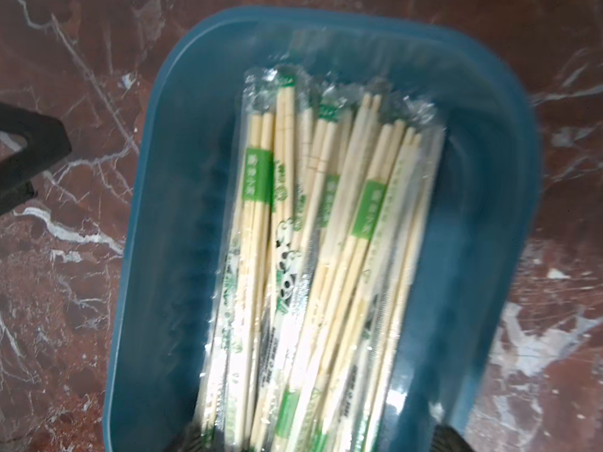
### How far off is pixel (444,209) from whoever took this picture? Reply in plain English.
Depth: 17.7 centimetres.

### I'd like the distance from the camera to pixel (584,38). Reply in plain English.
15.7 centimetres, roughly.

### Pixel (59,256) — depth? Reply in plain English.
I'd say 29.6 centimetres.

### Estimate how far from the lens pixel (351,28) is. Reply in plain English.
The depth is 13.1 centimetres.

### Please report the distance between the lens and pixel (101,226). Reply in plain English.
27.6 centimetres or so.

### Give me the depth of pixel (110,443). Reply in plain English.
Depth: 19.0 centimetres.

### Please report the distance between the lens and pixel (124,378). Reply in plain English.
19.1 centimetres from the camera.

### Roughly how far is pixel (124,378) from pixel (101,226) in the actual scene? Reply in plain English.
My estimate is 12.8 centimetres.

